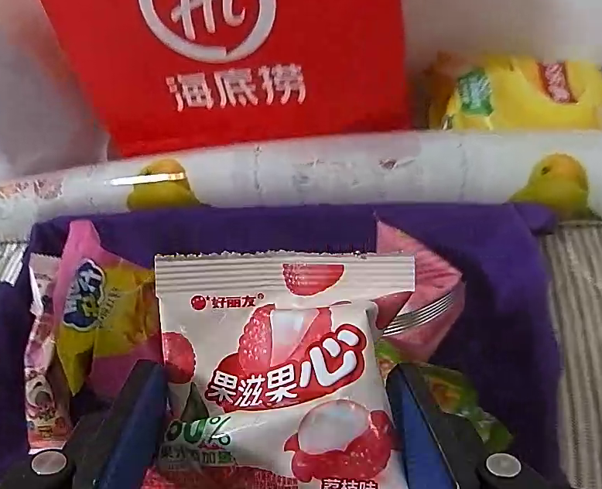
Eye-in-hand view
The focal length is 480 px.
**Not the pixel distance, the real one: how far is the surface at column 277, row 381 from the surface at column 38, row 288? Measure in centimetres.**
Roughly 21.8 cm

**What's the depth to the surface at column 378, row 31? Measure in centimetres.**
Roughly 25.3 cm

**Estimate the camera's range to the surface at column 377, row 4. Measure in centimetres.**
Roughly 24.1 cm

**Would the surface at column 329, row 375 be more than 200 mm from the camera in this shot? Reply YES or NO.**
NO

